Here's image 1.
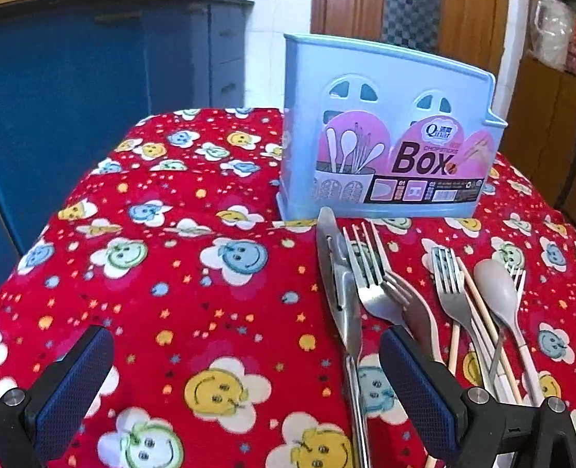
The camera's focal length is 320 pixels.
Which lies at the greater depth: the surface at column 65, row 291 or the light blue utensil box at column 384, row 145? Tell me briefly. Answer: It's the light blue utensil box at column 384, row 145.
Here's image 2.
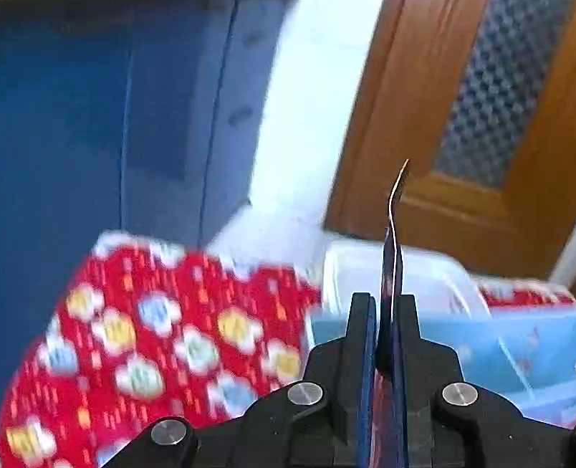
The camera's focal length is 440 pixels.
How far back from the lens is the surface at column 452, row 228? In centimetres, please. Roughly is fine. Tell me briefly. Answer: Approximately 145 cm.
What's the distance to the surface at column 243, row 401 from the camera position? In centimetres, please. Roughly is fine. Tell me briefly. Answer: Estimated at 33 cm.
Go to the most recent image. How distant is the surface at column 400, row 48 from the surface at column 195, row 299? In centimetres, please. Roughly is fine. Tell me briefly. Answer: 110 cm or so.
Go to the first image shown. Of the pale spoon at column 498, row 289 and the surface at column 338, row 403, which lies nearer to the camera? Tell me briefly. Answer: Going with the surface at column 338, row 403.
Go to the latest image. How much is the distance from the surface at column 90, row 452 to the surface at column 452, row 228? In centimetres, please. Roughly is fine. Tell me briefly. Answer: Estimated: 140 cm.
